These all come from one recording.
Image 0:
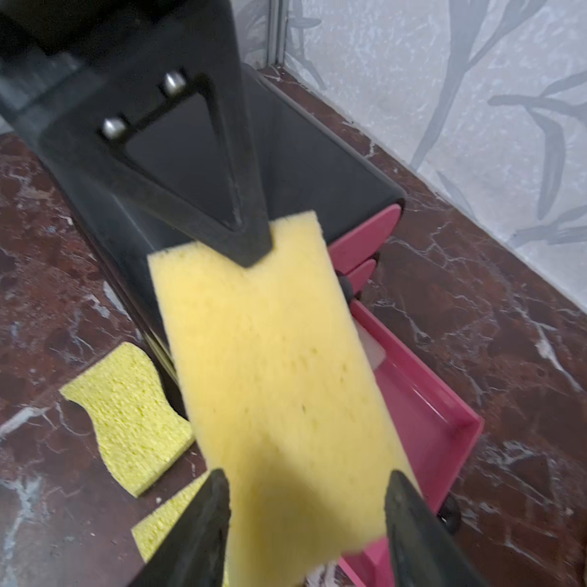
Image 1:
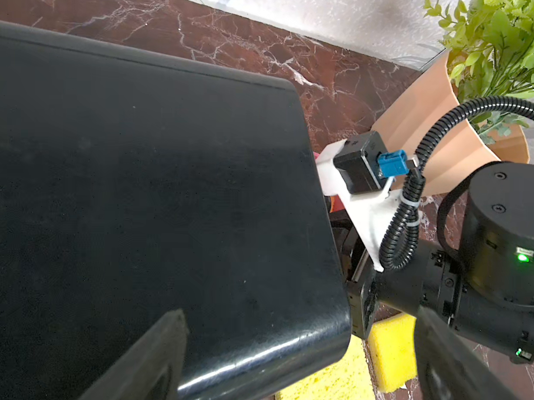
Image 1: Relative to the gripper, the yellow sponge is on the right.
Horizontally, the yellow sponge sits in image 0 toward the left.
